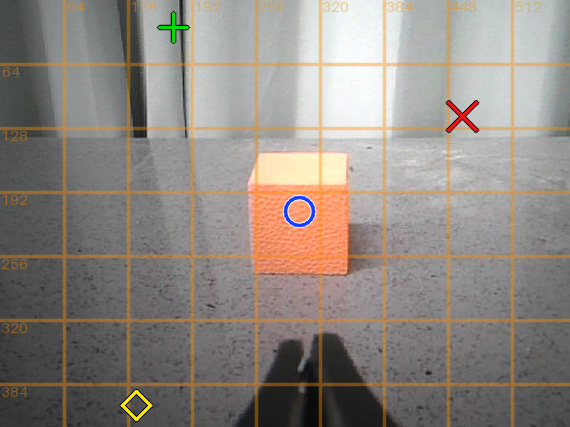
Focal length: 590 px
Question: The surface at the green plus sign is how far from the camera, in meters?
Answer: 0.632 meters

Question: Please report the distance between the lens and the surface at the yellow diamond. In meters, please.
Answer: 0.266 meters

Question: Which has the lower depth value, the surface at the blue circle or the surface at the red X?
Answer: the surface at the blue circle

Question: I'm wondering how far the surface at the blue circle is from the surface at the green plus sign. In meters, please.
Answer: 0.358 meters

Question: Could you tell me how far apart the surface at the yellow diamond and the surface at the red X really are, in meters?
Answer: 0.523 meters

